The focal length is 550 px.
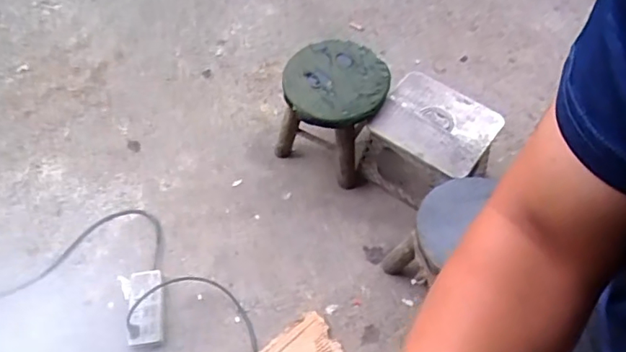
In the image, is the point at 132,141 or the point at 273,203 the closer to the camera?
the point at 273,203

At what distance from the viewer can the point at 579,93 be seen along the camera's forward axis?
1.010ft

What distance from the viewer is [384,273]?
136.2 cm

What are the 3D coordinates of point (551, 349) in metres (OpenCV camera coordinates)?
(0.149, 0.109, 0.342)

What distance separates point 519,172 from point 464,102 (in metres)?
1.08

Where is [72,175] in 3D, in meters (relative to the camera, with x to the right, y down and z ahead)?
(-0.698, -0.001, 1.587)

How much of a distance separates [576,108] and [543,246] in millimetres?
90

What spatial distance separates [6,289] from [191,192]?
20.44 inches

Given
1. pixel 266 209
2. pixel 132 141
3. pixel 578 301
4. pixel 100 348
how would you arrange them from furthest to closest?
pixel 132 141
pixel 266 209
pixel 100 348
pixel 578 301

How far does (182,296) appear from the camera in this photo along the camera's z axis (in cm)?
132.2

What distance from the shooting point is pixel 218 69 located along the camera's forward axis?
6.004 feet

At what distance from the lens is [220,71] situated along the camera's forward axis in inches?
71.81

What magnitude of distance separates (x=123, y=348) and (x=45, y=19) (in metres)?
1.28

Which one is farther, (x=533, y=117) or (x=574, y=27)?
(x=574, y=27)

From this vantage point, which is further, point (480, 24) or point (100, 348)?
point (480, 24)

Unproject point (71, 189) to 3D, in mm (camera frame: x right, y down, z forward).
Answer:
(-690, 38, 1563)

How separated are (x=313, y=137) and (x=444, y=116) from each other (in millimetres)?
377

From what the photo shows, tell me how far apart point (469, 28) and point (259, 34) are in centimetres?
73.3

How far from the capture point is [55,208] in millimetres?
1529

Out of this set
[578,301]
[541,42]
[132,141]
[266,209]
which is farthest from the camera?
[541,42]

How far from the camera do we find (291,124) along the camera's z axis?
1.44 m

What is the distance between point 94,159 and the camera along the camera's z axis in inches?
63.75

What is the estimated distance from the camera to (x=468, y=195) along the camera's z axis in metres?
1.18
